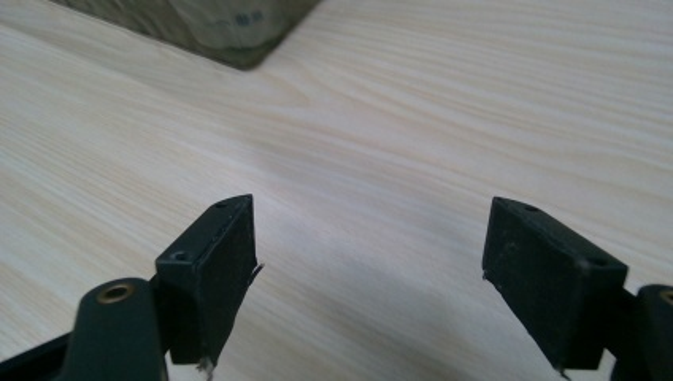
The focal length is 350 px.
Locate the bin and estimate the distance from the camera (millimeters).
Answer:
(238, 37), 179 millimeters

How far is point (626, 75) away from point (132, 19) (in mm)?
285

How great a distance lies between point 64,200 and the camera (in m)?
0.156

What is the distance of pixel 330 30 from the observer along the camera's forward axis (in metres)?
0.215

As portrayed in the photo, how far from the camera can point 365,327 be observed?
122 millimetres

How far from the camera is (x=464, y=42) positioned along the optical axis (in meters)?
0.203

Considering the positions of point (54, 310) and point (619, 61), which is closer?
point (54, 310)

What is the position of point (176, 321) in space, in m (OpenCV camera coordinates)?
(-0.030, 0.025, 0.066)

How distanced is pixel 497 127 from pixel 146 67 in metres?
0.199

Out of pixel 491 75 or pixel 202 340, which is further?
pixel 491 75

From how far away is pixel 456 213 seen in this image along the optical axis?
14.4cm

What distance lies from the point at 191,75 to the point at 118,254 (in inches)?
4.30

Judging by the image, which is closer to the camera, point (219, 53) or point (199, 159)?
point (199, 159)

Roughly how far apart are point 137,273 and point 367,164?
0.106 metres

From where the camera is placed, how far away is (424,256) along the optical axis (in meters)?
0.135

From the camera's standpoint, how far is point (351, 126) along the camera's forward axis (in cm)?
17.2

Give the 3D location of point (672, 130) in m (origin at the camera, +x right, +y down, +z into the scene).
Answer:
(0.158, -0.028, 0.162)

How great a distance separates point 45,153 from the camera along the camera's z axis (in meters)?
0.172
